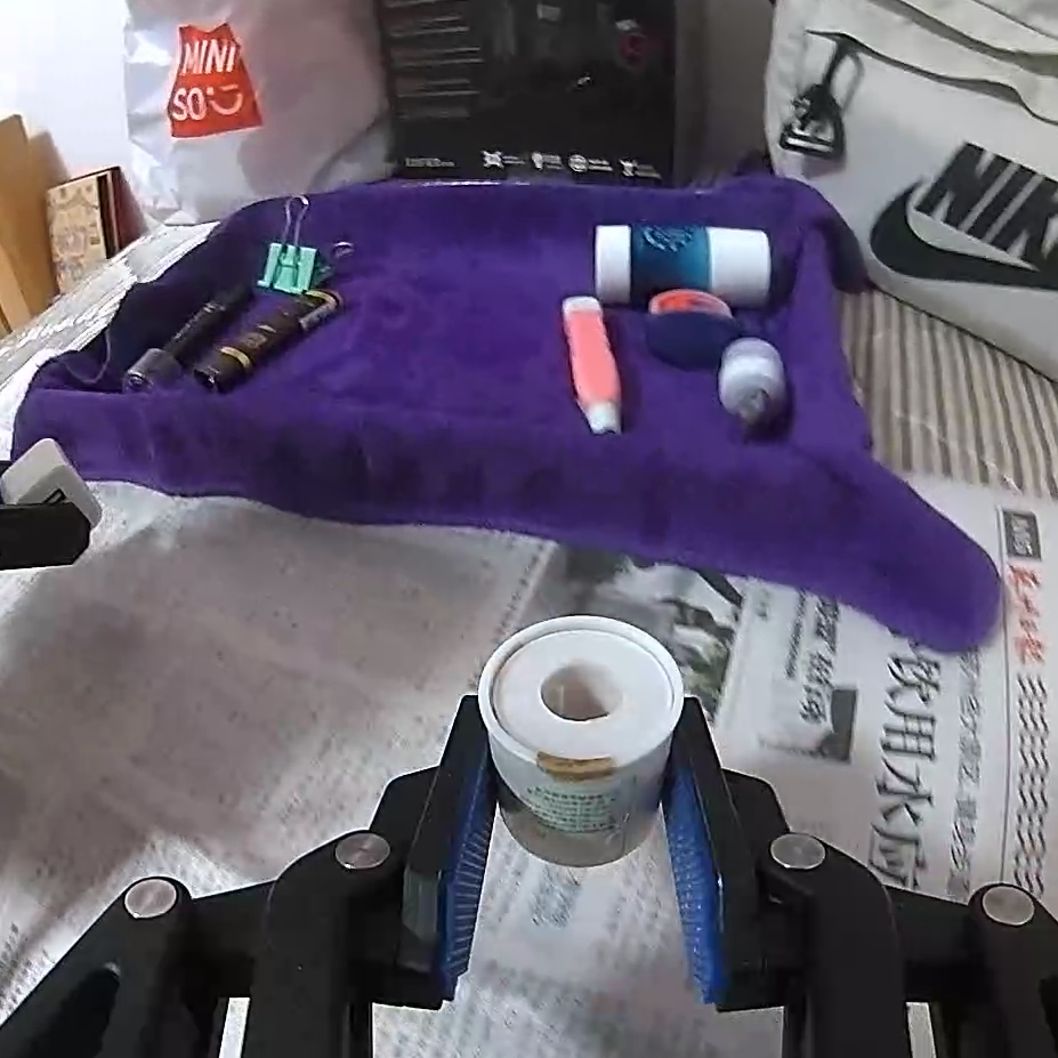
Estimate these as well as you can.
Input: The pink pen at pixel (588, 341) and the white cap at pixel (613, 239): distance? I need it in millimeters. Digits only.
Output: 57
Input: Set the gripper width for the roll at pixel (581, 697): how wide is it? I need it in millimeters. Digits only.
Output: 27
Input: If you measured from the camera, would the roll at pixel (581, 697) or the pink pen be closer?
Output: roll
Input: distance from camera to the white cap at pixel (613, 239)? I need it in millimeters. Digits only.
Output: 283
